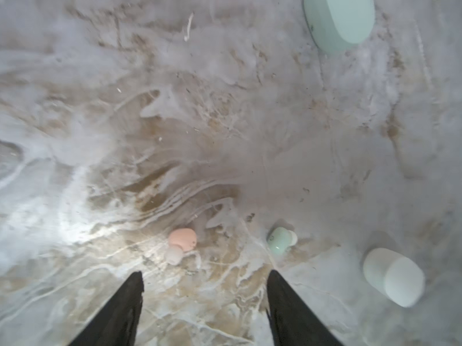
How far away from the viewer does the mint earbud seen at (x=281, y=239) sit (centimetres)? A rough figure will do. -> about 16 cm
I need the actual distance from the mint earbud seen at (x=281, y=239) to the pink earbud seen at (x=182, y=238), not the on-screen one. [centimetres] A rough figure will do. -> about 8 cm
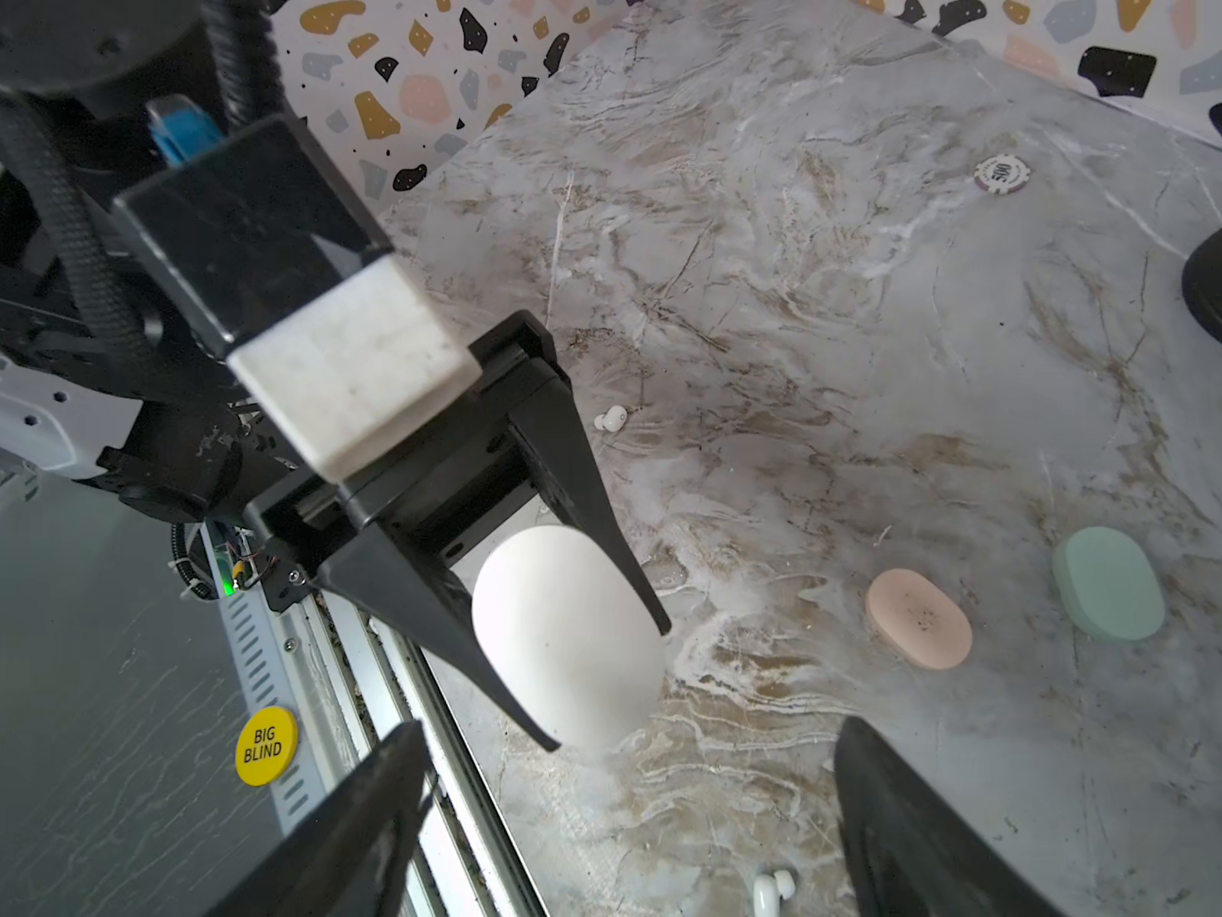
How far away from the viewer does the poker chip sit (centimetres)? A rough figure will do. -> about 43 cm
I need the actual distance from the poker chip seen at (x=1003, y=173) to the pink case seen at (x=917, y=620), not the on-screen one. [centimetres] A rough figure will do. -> about 37 cm
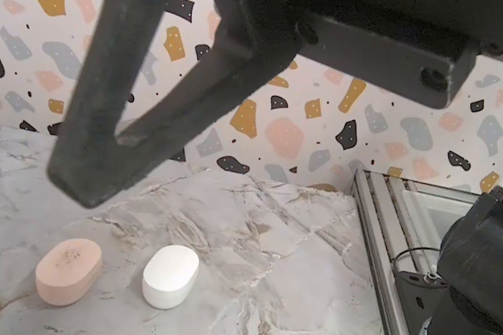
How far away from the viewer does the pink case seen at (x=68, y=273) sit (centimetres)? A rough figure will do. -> about 37 cm
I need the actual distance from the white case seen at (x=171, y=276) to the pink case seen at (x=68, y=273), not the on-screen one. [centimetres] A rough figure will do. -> about 8 cm
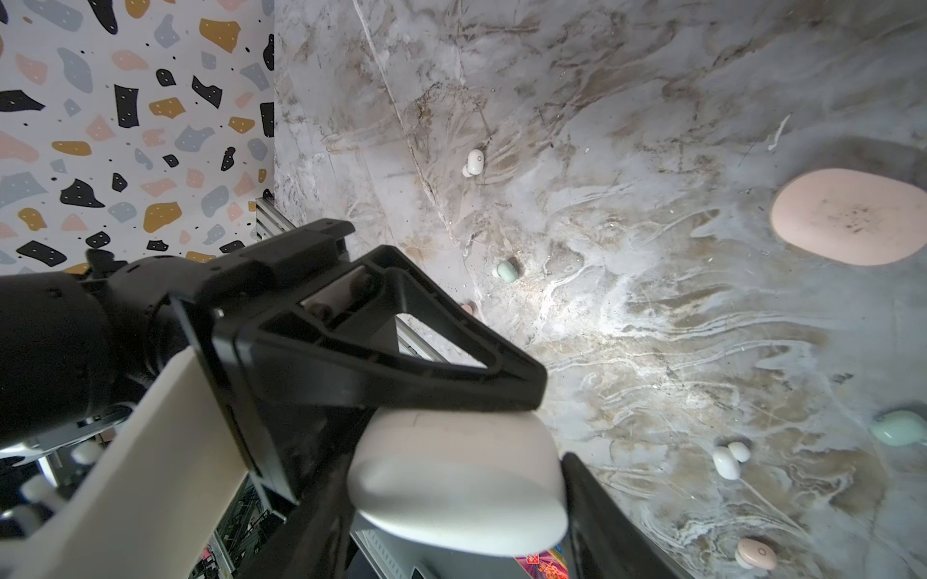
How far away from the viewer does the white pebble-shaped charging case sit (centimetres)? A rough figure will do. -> about 8 cm
